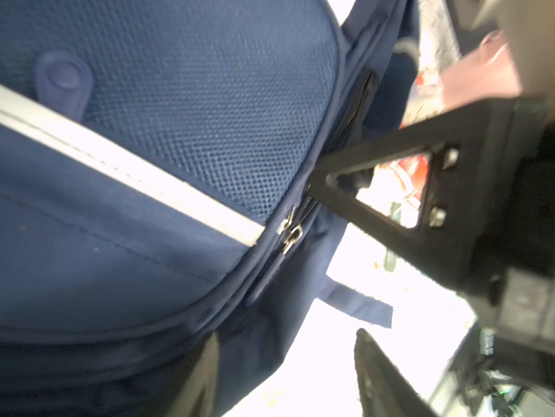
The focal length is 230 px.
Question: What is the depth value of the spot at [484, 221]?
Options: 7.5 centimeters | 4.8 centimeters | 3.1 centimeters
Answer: 7.5 centimeters

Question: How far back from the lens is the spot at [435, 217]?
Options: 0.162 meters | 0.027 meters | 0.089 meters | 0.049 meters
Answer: 0.089 meters

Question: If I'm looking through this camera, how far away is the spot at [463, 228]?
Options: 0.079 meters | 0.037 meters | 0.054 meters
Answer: 0.079 meters

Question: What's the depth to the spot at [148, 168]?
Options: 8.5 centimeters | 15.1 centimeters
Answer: 8.5 centimeters

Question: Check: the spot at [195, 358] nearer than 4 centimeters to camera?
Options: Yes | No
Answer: No

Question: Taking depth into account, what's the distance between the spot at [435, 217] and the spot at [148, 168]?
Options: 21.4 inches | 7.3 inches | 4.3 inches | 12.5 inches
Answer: 4.3 inches

